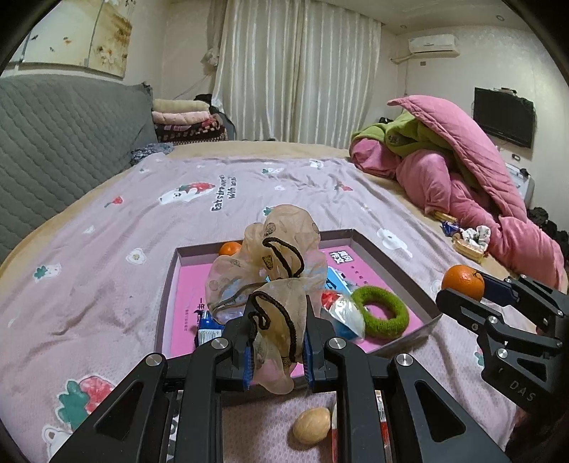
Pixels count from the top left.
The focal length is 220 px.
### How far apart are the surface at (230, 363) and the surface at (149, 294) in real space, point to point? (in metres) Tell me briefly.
The 3D distance between the surface at (230, 363) and the surface at (149, 294) comes to 0.245 m.

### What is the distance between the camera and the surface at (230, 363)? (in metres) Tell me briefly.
The z-distance from the camera to the surface at (230, 363) is 0.070 m.

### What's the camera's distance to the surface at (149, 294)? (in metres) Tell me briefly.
Relative to the camera, the surface at (149, 294) sits at a depth of 0.254 m.

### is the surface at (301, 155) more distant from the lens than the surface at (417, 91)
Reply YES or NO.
NO

